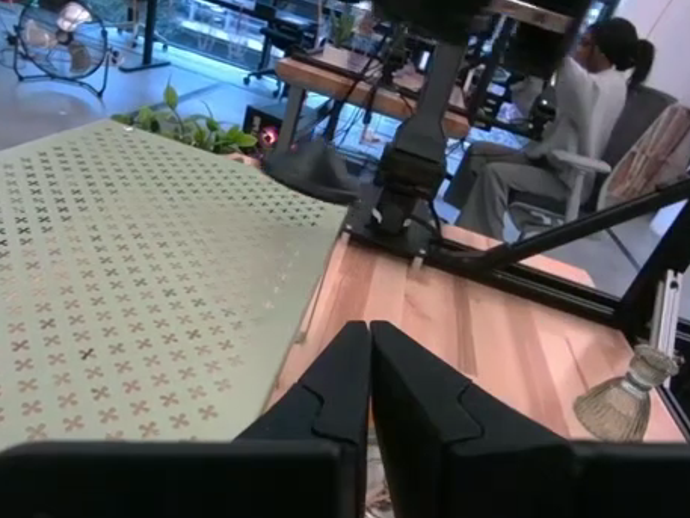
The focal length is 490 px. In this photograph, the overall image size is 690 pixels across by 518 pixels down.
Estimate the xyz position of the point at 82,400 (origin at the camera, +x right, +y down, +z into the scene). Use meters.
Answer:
(-0.097, 0.052, 0.176)

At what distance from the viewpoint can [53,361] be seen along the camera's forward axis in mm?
187

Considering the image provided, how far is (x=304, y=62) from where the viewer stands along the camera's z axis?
2.010 m

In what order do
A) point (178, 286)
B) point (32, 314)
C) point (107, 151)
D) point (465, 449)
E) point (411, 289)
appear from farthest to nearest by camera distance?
point (411, 289) > point (107, 151) > point (178, 286) > point (32, 314) > point (465, 449)

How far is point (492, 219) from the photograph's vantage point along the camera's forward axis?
2372mm

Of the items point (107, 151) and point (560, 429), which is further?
point (560, 429)

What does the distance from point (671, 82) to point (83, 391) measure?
4655mm

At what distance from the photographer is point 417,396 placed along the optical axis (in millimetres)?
71

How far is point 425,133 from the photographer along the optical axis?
0.647 m

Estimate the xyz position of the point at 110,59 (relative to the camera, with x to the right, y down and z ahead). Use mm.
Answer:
(-1902, -1618, 3880)

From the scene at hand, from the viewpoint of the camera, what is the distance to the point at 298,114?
2.010 metres

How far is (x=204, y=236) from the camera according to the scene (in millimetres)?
305

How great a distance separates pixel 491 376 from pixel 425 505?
0.494 metres

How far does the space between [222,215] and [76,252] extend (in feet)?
0.349

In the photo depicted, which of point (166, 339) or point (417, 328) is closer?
point (166, 339)

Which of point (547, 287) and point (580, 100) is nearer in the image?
point (547, 287)

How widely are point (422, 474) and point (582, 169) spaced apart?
7.901 feet

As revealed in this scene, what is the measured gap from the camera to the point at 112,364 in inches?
7.68

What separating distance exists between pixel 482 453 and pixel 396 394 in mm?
28

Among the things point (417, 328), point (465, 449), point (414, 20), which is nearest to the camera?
point (465, 449)

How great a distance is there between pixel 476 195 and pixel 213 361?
233.1 cm

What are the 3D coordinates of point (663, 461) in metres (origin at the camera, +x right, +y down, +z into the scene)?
(0.023, 0.015, 0.036)

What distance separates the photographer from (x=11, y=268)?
8.89 inches
